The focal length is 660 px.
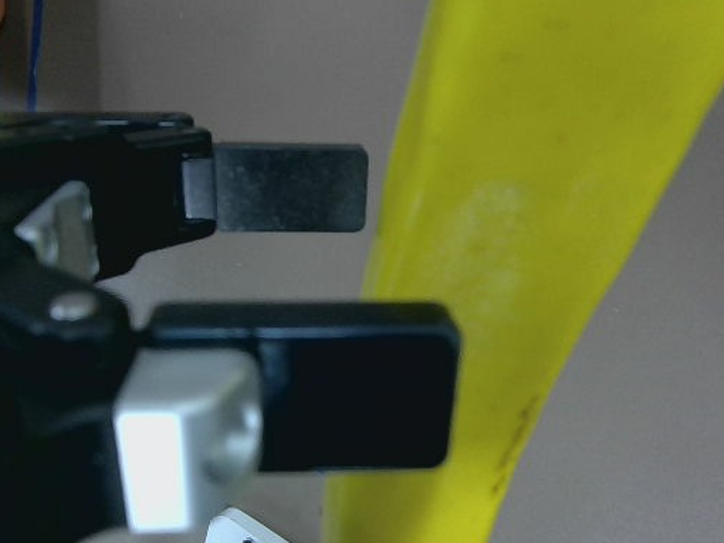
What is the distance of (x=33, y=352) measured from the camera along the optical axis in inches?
2.88

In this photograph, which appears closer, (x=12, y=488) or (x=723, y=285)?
(x=12, y=488)

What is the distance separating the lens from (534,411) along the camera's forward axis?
11.7 cm

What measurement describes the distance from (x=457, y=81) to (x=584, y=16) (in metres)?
0.018

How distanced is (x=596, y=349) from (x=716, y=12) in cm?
28.5

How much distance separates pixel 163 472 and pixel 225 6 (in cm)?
39.6

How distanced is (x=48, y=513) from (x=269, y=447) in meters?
0.026

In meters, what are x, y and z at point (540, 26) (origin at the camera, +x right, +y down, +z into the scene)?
(0.024, -0.033, 0.089)

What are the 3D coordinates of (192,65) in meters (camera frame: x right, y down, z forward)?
(-0.113, -0.137, 0.436)

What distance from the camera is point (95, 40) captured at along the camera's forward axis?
1.545 ft

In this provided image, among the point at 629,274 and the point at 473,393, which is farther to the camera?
the point at 629,274

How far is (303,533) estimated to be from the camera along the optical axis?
491 mm

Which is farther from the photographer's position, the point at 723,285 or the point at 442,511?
the point at 723,285

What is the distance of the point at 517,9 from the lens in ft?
0.293

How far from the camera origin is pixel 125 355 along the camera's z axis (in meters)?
0.074

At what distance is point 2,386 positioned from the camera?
0.068m

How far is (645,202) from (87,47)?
0.472m

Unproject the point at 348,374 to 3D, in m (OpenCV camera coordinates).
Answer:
(-0.002, 0.013, 0.080)

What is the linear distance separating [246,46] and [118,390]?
14.84 inches

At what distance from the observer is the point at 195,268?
47.9 centimetres

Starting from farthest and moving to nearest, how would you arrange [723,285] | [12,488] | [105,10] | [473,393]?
[105,10], [723,285], [473,393], [12,488]

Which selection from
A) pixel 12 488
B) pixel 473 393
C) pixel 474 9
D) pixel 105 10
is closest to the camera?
pixel 12 488

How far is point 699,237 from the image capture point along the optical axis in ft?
1.045
